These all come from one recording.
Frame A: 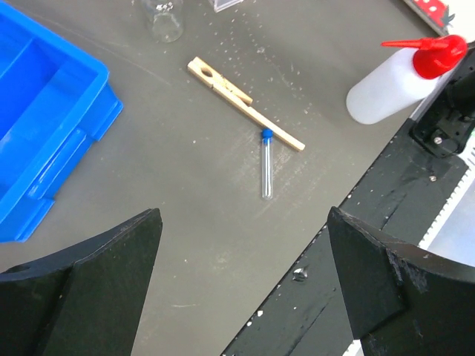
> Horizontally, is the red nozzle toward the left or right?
right
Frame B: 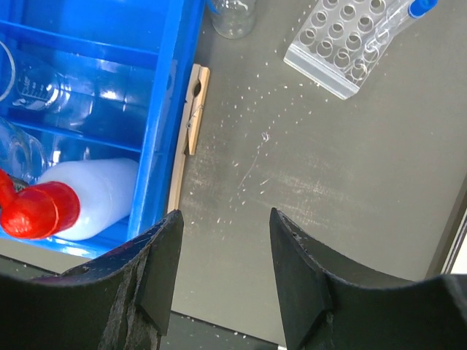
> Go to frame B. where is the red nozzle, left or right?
left
